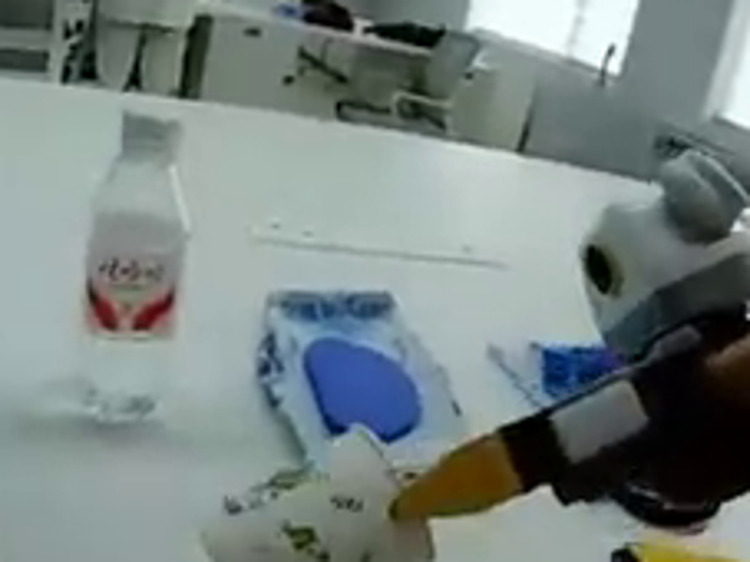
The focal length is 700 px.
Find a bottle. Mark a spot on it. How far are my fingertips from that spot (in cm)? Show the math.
Where the fingertips would meet: at (289, 523), depth ≈ 12.4 cm
Bottle: at (137, 219), depth ≈ 33.6 cm
Ahead = object depth − fingertip depth = 33.6 − 12.4 = 21.2 cm
Right of the fingertips ≈ -7.9 cm
Down from the fingertips ≈ -6.8 cm
Distance = √(ahead² + right² + down²) = √(21.2² + (-7.9)² + (-6.8)²) = 23.6 cm
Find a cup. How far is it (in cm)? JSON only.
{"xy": [299, 540], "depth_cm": 26.5}
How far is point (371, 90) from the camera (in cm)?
382.9
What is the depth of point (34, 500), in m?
0.31
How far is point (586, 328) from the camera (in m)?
0.66
